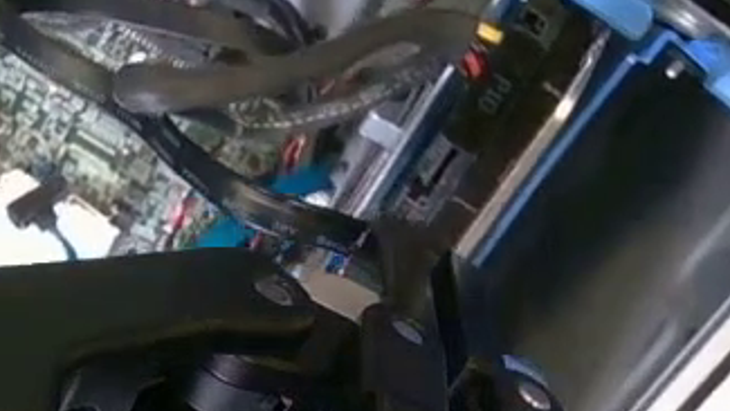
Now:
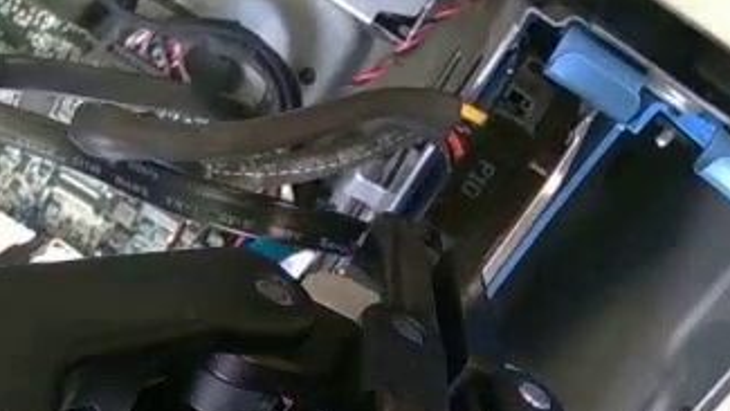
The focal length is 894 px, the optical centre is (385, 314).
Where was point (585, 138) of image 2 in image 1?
[597, 61]
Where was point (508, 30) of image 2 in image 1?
out of view
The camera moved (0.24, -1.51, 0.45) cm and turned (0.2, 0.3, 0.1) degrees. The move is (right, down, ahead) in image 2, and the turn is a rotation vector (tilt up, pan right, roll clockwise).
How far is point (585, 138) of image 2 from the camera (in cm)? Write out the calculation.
Match in image 1: (597, 61)
Lens distortion: small
Corrected for the turn = (597, 61) rotated by (-0.2, -0.3, -0.1) degrees = (591, 64)
Disparity in y = 64 - 138 = -74 px
Pixels from centre = 64 - 314 = -250 px
Depth = (focal length * move down - pixels from centre * move ahead) / disparity = (894 * (-1.51) - (-250) * 0.45) / (-74) = (-1349.94 - (-112.5)) / (-74) = -1237.44 / (-74) = 16.7 cm
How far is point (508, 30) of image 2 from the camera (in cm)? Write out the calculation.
Match in image 1: out of view, so can't triangulate
Depth by eye ~ 15.1 cm
